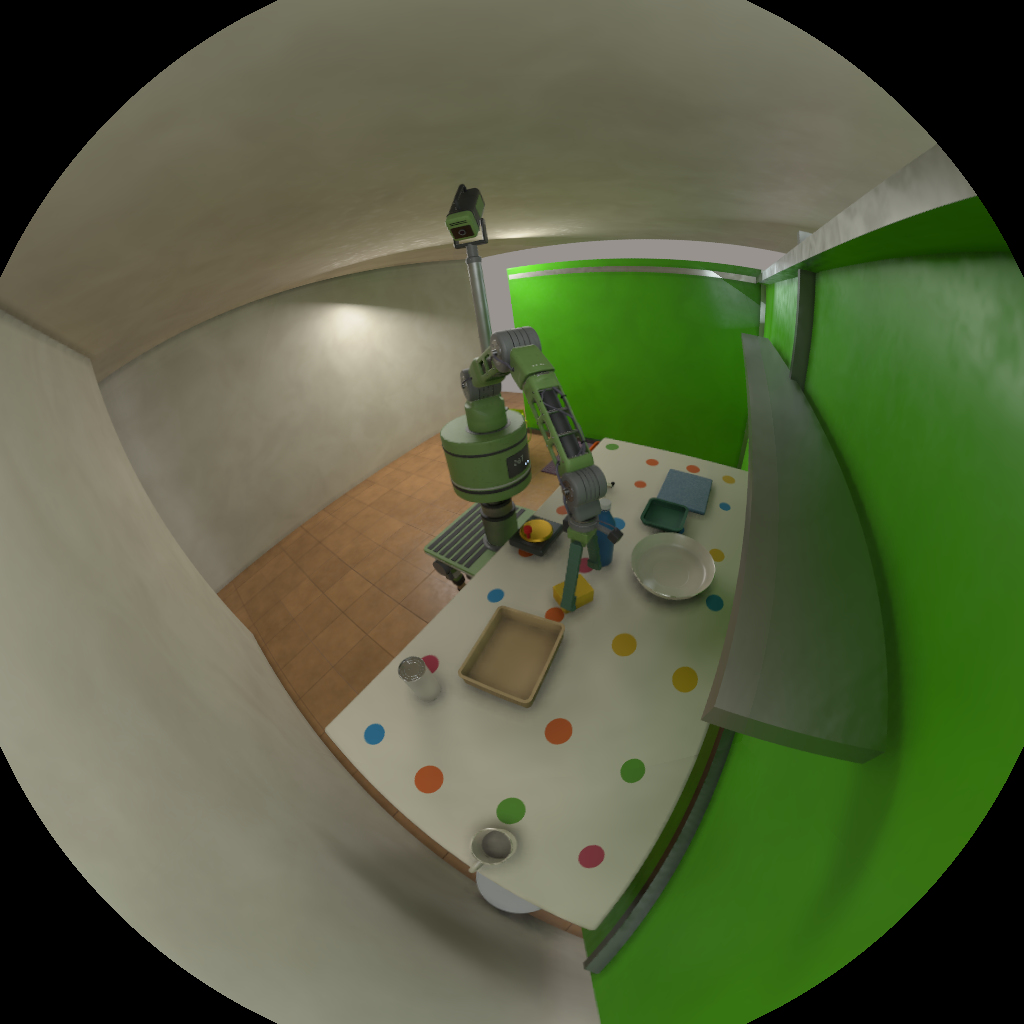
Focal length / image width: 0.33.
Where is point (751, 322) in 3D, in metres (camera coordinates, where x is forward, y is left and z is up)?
(1.855, -1.832, 1.449)

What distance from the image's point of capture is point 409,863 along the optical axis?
2.117 ft

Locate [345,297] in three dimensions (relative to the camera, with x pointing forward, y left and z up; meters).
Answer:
(2.563, 1.618, 2.085)

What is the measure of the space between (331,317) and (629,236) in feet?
9.90

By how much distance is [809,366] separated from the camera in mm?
653

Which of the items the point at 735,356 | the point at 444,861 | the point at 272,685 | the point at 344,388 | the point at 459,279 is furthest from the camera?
the point at 459,279

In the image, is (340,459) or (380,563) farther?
(340,459)

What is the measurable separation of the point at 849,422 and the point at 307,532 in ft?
11.64

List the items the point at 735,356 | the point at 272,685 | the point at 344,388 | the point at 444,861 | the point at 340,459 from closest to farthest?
the point at 444,861 → the point at 272,685 → the point at 735,356 → the point at 344,388 → the point at 340,459

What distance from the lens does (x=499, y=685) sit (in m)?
0.73

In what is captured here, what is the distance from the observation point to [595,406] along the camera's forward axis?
3166 mm

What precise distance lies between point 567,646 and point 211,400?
3056 mm

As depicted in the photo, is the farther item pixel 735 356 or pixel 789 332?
pixel 735 356

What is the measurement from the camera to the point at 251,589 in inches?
89.10

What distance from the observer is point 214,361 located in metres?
1.79

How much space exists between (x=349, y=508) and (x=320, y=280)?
225.1cm

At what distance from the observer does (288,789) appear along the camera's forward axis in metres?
0.57

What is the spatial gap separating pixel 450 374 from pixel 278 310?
2320 millimetres

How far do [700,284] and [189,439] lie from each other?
4.21m

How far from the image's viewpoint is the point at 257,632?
1897mm

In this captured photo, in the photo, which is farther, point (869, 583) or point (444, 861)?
point (444, 861)

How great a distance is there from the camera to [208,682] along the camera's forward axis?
0.67 meters

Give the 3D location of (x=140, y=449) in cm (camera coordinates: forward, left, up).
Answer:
(143.7, 285.4, 48.0)
